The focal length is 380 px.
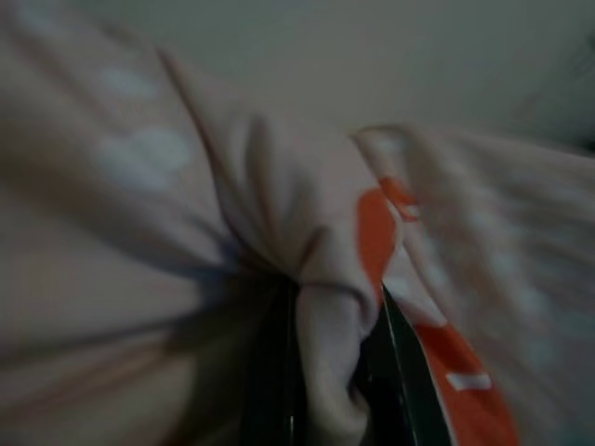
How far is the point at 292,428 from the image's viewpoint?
6.1cm

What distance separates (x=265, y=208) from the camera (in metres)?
0.09

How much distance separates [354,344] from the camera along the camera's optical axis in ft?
0.23

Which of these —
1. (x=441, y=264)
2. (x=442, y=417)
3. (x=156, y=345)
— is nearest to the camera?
(x=442, y=417)

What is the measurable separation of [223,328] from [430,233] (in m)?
0.09

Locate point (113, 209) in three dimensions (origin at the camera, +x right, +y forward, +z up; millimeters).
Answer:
(-38, 77, 3)

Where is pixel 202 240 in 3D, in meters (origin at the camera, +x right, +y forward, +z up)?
(-0.024, 0.091, -0.004)

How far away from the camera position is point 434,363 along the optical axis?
10.0 cm

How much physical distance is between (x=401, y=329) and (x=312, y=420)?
0.03 m

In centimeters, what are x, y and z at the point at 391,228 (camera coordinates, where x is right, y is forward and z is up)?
(2.4, 9.5, -0.1)

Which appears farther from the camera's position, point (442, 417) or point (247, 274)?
point (247, 274)

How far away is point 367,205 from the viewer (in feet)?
0.30

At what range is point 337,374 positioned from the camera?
0.07 metres

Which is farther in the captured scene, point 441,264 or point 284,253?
point 441,264

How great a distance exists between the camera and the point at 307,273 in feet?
0.25

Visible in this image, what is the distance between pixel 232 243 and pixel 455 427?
72 millimetres

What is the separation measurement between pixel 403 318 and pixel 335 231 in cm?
2.3

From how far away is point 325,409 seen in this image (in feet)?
0.21

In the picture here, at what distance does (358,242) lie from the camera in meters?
0.08

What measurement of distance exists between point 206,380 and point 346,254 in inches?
1.68

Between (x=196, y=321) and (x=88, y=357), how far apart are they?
24mm

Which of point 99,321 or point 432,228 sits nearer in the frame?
point 99,321

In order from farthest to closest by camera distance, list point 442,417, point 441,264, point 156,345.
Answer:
point 441,264
point 156,345
point 442,417
